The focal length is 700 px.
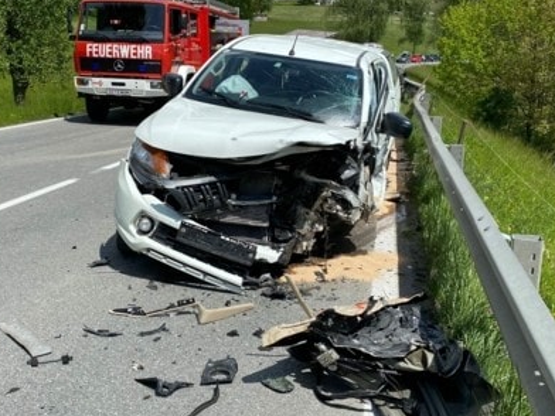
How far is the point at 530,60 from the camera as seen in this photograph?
89.6ft

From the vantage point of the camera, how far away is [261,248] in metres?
5.22

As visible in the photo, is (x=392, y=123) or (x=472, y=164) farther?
(x=472, y=164)

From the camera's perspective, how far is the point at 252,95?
6669mm

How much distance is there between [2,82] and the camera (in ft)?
86.9

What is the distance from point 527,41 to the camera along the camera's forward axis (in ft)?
91.0

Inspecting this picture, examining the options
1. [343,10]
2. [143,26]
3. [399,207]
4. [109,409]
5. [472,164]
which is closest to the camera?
[109,409]

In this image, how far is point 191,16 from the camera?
17.8 meters

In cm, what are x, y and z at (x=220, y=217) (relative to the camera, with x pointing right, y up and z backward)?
(-43, -7, -524)

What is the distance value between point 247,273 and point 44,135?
926 cm

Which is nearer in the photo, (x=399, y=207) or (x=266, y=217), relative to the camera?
(x=266, y=217)

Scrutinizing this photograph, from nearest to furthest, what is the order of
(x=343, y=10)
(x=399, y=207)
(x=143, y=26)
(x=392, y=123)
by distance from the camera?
(x=392, y=123), (x=399, y=207), (x=143, y=26), (x=343, y=10)

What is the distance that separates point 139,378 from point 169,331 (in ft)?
2.25

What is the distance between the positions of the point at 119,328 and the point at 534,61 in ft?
84.9

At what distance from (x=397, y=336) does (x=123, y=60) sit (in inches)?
501

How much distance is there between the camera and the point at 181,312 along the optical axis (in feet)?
15.8

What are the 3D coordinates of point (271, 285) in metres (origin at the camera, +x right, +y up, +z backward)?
(-0.05, -0.59, -5.38)

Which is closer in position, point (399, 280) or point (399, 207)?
point (399, 280)

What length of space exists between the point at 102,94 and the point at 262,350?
12228mm

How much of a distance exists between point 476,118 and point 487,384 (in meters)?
30.9

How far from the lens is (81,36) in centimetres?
1553

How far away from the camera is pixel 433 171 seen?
29.1ft

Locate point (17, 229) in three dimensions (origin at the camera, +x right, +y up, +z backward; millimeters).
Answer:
(-2463, -208, -6557)
